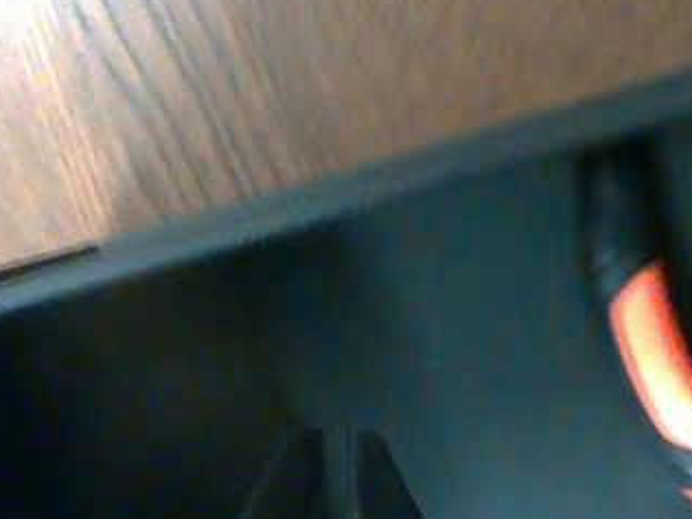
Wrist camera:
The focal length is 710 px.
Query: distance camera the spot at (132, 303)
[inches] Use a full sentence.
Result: The spot at (132, 303) has a depth from the camera of 6.8in.
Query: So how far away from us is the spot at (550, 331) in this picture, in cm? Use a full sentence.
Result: Measured from the camera, the spot at (550, 331) is 15.2cm away.
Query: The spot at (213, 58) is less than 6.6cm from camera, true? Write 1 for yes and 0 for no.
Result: 0
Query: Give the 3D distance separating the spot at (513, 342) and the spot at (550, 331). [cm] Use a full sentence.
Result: A straight line from the spot at (513, 342) to the spot at (550, 331) would be 0.8cm long.
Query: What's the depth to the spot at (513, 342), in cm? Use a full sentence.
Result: In camera coordinates, the spot at (513, 342) has a depth of 15.4cm.
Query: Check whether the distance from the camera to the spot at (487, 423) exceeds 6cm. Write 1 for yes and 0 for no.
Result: 1
